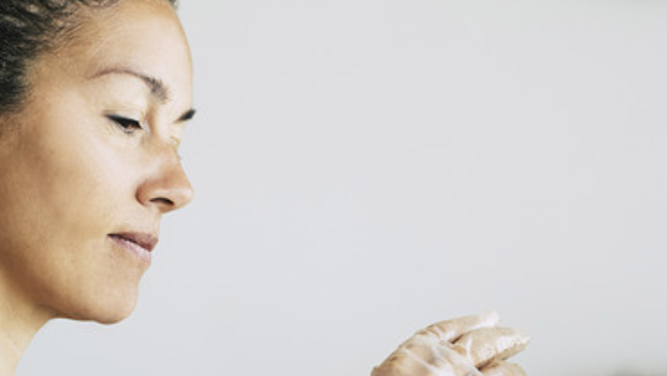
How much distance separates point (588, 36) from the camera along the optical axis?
2506 millimetres

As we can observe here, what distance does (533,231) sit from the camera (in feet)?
8.21

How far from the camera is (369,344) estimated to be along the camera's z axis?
250cm

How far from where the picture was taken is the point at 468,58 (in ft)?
8.25

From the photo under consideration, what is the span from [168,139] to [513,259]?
60.9 inches

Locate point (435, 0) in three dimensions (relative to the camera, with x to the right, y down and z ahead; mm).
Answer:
(191, -349, 2519)

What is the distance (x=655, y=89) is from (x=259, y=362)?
35.0 inches

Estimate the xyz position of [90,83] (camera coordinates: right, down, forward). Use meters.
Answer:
(-0.18, -0.08, 1.00)

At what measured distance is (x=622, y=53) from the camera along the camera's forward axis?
2.50 metres

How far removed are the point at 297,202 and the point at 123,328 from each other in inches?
15.8

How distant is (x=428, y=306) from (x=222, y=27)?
648 mm

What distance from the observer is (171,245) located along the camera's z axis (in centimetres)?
252

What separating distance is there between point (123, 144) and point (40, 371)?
159 cm

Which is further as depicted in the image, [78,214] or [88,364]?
[88,364]

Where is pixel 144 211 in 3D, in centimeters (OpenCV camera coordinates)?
(-14, 2, 102)

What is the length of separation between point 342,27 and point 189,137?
0.35 m

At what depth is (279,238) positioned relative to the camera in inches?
99.2

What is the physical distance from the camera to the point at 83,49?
3.29 ft

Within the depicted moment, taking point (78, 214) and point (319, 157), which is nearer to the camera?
point (78, 214)

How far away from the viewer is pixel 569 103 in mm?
2509

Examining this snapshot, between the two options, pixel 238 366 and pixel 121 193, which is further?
pixel 238 366
